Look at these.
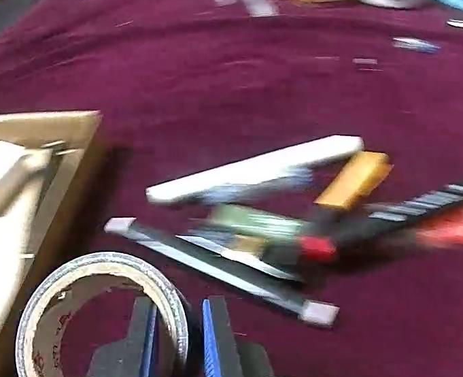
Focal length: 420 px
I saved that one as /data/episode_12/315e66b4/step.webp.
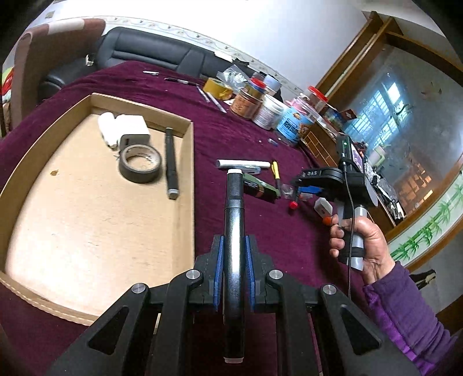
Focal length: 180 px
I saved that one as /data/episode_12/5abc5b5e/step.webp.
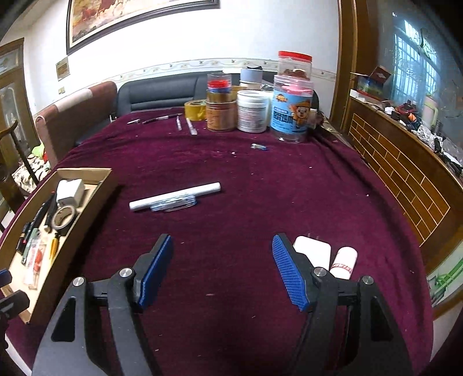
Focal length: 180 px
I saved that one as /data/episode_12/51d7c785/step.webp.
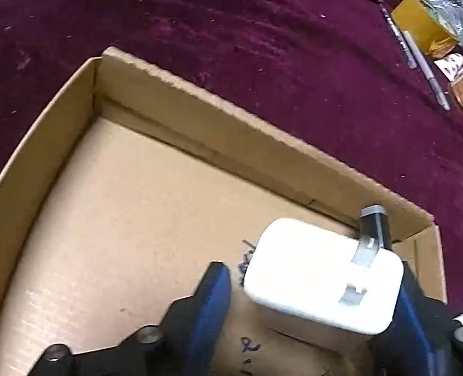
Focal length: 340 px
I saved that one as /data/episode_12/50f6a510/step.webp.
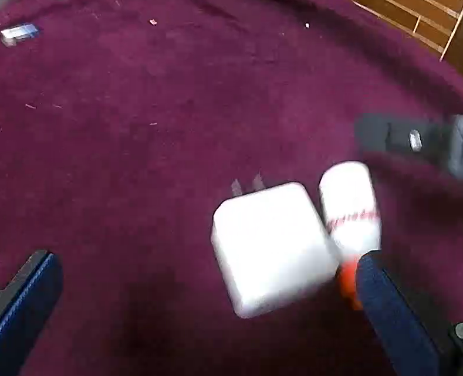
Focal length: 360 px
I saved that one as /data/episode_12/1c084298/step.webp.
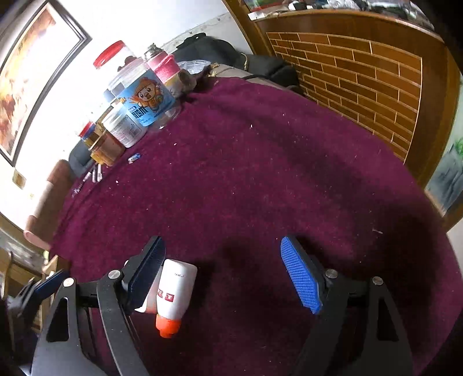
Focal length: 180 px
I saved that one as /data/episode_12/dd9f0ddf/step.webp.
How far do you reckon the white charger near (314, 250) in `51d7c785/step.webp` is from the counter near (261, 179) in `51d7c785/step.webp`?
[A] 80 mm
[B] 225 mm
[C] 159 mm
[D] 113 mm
[C] 159 mm
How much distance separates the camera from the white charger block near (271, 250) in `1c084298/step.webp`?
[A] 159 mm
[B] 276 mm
[A] 159 mm
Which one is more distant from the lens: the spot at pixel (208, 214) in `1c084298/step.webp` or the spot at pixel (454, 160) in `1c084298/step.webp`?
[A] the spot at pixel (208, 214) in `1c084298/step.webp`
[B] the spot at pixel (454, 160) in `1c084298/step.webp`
[A] the spot at pixel (208, 214) in `1c084298/step.webp`
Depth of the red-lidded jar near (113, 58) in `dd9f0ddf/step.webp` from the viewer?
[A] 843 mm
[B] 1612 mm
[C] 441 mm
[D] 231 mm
[D] 231 mm
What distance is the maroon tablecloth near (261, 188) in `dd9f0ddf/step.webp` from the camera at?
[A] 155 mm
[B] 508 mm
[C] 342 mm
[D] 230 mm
[A] 155 mm
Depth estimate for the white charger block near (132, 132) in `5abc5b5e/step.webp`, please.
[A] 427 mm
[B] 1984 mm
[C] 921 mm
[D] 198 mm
[D] 198 mm
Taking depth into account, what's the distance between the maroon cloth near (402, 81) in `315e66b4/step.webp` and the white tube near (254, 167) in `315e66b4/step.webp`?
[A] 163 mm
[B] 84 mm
[A] 163 mm
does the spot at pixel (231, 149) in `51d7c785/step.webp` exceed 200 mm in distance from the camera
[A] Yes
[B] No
[A] Yes
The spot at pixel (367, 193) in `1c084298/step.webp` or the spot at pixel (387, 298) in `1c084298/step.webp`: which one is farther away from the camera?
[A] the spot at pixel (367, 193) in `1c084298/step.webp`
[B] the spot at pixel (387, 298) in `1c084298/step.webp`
[A] the spot at pixel (367, 193) in `1c084298/step.webp`
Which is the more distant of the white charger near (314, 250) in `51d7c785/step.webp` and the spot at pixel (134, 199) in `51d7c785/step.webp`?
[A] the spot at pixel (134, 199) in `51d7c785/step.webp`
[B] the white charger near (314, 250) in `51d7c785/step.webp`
[A] the spot at pixel (134, 199) in `51d7c785/step.webp`
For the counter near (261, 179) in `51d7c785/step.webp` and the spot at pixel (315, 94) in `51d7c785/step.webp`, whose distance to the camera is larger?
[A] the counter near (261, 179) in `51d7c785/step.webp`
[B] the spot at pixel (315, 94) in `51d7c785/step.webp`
[B] the spot at pixel (315, 94) in `51d7c785/step.webp`
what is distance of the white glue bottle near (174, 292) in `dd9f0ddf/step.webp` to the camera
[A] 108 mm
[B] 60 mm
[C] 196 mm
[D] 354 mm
[A] 108 mm
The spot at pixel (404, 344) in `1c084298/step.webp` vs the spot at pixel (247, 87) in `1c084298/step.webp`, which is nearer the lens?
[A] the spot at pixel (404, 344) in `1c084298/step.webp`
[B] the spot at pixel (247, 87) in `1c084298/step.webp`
[A] the spot at pixel (404, 344) in `1c084298/step.webp`
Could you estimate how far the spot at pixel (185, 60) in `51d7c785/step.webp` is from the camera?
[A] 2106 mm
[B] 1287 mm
[B] 1287 mm
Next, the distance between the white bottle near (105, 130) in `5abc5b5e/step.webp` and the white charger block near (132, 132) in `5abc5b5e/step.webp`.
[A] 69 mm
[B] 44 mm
[B] 44 mm
